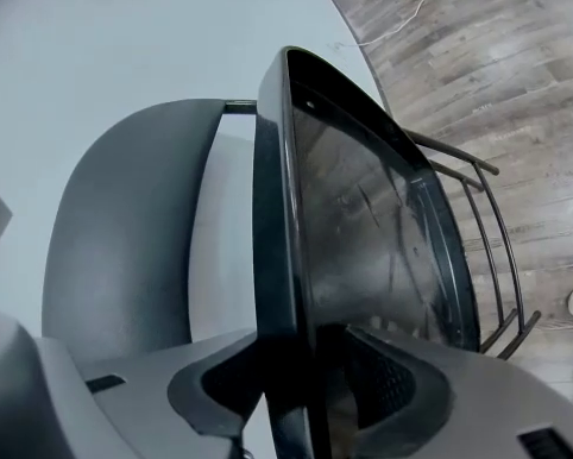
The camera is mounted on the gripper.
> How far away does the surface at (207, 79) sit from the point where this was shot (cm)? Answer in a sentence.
It's 28.3 cm away.
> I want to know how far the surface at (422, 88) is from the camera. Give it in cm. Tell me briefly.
Roughly 55.9 cm.
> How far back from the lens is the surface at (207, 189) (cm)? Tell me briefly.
Maybe 26.0 cm.
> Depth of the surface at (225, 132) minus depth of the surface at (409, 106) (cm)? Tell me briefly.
Estimated -35.3 cm.
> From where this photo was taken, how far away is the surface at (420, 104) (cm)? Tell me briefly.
About 58.7 cm.
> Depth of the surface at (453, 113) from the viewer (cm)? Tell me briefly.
Around 46.4 cm.
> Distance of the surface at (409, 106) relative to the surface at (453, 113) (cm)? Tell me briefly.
Straight line: 22.5 cm.
